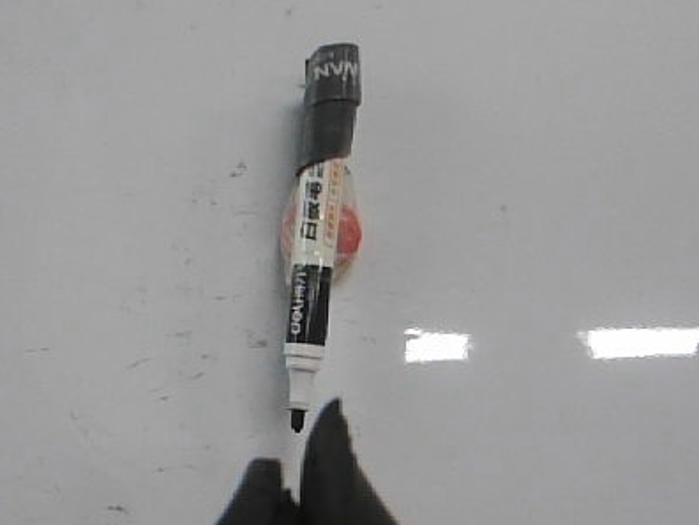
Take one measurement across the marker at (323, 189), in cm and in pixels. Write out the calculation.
Actual size ≈ 13.3 cm
Opposite edges: (304, 420), (336, 45)
Size in pixels = √((336 − 304)² + (420 − 45)²) = 376 px
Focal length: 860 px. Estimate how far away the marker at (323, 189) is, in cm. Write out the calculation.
Distance = focal length × actual size / size in pixels = 860 × 13.3 / 376 = 30.4 cm
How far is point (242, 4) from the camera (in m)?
0.342
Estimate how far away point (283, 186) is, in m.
0.334
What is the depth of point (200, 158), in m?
0.336
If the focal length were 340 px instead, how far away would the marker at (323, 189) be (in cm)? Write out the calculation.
Distance = focal length × actual size / size in pixels = 340 × 13.3 / 376 = 12.0 cm
